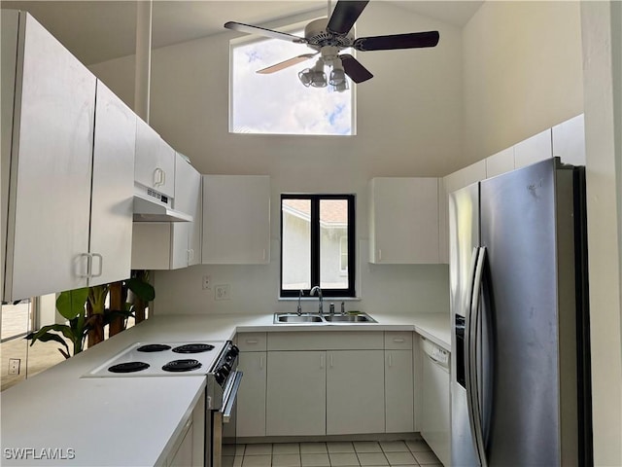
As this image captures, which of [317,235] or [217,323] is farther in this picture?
[317,235]

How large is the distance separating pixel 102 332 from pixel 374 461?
2.20 meters

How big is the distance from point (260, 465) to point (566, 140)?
8.84ft

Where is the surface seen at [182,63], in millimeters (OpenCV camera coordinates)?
(-1197, -1576, 3646)

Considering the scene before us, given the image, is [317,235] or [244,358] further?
[317,235]

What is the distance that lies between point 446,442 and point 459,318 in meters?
0.98

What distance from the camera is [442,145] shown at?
3799 millimetres

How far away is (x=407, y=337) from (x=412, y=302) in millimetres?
695

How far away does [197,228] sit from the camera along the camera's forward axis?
3236 millimetres

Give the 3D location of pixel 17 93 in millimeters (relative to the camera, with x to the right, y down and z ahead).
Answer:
(-742, -353, 994)

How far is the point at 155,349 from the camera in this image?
2271mm

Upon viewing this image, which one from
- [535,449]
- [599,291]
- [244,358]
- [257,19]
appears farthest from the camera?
[257,19]

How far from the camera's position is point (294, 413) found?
2.96m

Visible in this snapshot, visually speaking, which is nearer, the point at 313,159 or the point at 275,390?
the point at 275,390

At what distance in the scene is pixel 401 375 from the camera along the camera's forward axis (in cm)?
301

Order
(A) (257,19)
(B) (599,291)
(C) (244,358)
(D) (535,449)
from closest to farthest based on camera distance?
(B) (599,291) < (D) (535,449) < (C) (244,358) < (A) (257,19)

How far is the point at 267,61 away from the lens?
148 inches

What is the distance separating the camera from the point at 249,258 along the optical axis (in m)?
3.33

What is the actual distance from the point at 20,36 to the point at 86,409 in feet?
4.01

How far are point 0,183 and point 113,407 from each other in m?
0.90

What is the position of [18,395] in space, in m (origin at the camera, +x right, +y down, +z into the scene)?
(-1.16, 0.64, 1.56)

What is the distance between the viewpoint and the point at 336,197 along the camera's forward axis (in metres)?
3.80

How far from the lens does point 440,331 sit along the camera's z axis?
2.76 meters
